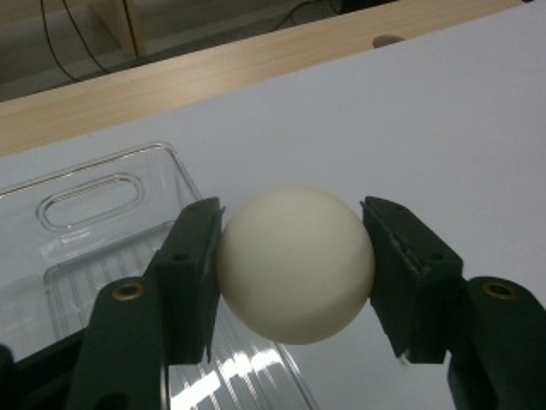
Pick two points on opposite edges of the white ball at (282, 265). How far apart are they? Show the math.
True span: about 3.7 cm
Endpoints: (217, 265), (372, 265)
Span in pixels = 372 - 217 = 155 px
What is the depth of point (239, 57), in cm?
40.5
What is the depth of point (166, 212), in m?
0.25
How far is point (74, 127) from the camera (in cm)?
33.2
